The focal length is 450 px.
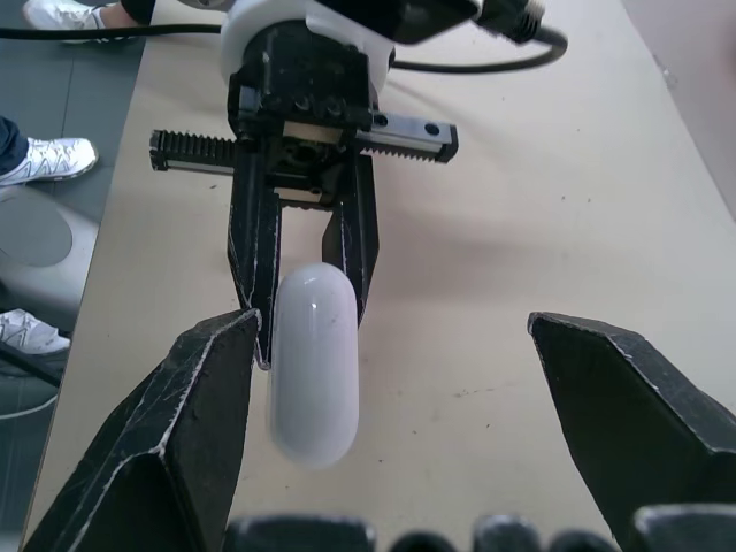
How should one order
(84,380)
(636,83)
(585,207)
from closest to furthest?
(84,380) < (585,207) < (636,83)

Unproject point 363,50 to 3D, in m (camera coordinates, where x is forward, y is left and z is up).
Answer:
(0.147, 0.002, 0.075)

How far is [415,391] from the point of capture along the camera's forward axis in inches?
7.83

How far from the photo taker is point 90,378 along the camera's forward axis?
175 millimetres

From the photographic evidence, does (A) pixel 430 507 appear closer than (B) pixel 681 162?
Yes

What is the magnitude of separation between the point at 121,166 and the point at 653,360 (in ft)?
0.779

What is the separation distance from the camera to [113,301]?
0.191m

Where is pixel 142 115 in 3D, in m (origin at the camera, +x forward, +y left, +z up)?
(0.240, 0.122, 0.087)

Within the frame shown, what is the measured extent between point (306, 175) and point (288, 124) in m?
0.024

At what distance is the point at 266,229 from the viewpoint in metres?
0.131

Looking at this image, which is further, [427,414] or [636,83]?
[636,83]

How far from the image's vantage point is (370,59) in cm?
15.1

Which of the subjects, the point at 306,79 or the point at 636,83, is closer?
the point at 306,79

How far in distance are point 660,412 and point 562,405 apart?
2.9 centimetres

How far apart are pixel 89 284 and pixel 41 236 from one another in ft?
0.612

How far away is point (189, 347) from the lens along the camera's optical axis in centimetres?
7.4

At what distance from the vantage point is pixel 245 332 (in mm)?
95

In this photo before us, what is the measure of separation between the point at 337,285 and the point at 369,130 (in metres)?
0.058

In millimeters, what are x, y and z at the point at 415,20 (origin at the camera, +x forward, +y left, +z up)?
(128, -13, 73)

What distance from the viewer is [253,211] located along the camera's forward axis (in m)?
0.130

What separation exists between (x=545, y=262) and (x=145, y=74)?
247 millimetres

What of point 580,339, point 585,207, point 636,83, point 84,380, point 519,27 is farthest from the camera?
point 636,83

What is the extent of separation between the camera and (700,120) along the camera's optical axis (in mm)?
334
